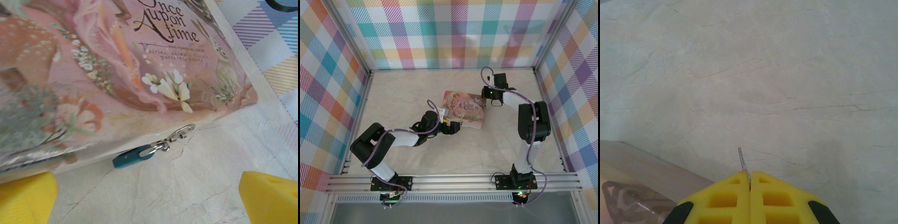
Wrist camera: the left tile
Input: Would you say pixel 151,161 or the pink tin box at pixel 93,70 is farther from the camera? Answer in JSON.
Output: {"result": "pixel 151,161"}
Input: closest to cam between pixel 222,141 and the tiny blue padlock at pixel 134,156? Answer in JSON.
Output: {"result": "tiny blue padlock at pixel 134,156"}
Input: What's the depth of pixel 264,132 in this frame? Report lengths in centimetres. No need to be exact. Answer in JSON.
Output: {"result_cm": 36}
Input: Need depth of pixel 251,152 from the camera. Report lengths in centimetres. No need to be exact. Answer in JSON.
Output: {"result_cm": 30}
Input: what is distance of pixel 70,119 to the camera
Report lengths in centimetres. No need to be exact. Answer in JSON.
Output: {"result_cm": 7}
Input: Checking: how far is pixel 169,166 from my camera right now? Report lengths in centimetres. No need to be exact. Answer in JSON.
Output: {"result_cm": 20}
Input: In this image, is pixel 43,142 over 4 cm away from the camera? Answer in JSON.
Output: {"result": true}
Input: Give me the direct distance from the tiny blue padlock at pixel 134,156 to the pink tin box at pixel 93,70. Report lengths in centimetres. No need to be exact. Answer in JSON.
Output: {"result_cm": 7}
